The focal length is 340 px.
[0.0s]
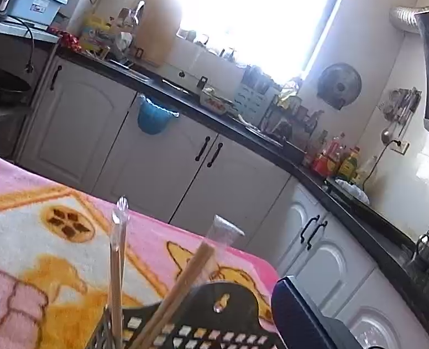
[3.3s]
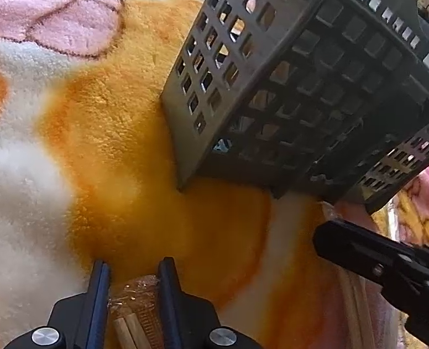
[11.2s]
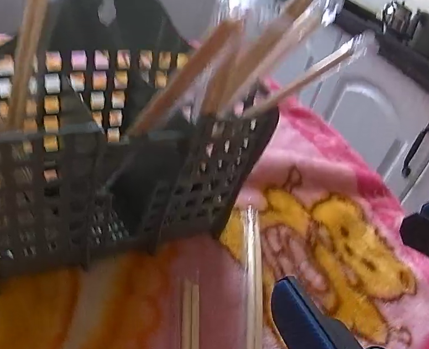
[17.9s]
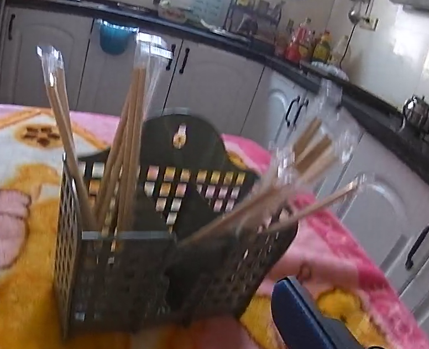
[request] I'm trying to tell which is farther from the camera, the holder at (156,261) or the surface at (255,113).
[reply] The surface at (255,113)
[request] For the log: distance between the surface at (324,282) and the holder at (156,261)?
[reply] Around 0.28 m
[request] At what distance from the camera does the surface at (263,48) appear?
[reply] Around 1.72 m
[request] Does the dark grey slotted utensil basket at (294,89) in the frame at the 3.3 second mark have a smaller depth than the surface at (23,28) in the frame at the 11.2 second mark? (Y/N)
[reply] Y
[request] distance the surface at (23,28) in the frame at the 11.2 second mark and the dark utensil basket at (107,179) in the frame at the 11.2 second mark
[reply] Around 0.10 m
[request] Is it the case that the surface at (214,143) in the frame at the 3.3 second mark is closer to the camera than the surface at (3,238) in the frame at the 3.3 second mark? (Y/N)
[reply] N
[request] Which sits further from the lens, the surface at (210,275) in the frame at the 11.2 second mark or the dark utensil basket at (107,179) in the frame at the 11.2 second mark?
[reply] The surface at (210,275) in the frame at the 11.2 second mark
